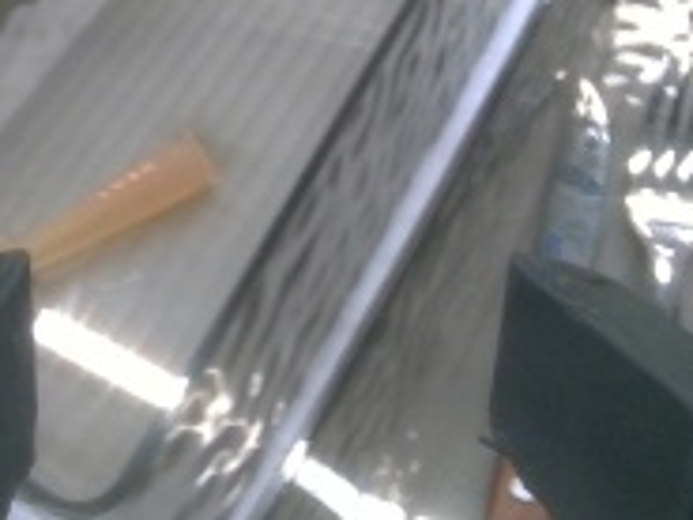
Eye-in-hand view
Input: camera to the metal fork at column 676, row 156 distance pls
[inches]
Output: 10.6
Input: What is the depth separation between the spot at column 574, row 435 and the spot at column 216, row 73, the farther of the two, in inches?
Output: 8.3
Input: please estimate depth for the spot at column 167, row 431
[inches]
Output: 5.9
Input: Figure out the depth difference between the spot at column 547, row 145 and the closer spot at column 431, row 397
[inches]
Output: 1.6
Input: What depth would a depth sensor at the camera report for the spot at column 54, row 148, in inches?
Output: 11.2
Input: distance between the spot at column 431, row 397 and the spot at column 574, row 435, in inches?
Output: 5.6
